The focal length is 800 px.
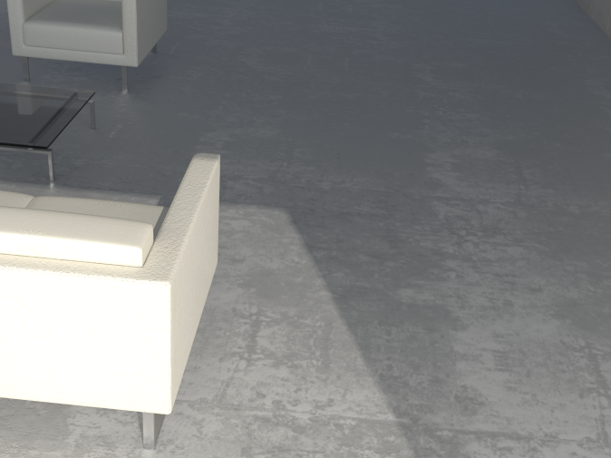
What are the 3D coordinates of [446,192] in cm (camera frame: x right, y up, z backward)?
(69, 18, -391)

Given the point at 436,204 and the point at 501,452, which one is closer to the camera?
the point at 501,452

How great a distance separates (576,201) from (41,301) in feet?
9.03

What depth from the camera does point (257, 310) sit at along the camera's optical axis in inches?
116

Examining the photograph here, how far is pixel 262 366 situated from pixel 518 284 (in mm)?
1172

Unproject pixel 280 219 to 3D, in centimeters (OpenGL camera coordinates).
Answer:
(-11, 4, -356)

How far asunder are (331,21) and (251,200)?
3207 millimetres

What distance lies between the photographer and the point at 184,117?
14.7 ft

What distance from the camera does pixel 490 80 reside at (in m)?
5.46

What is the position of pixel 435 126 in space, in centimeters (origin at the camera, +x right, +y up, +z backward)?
(76, 60, -465)

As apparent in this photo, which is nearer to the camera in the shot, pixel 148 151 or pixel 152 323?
pixel 152 323

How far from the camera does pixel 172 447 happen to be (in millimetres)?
2345

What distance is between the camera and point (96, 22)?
15.2 feet

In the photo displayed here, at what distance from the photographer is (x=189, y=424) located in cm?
243

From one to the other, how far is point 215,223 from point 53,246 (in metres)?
0.77

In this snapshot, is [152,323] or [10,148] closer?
[152,323]

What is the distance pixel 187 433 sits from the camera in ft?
7.87

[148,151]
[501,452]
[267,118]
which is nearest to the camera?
[501,452]

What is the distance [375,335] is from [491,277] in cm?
66

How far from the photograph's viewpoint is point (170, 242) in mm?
2194

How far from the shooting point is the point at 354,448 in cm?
240

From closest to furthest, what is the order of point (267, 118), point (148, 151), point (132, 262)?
point (132, 262), point (148, 151), point (267, 118)

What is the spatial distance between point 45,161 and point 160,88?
1174 mm
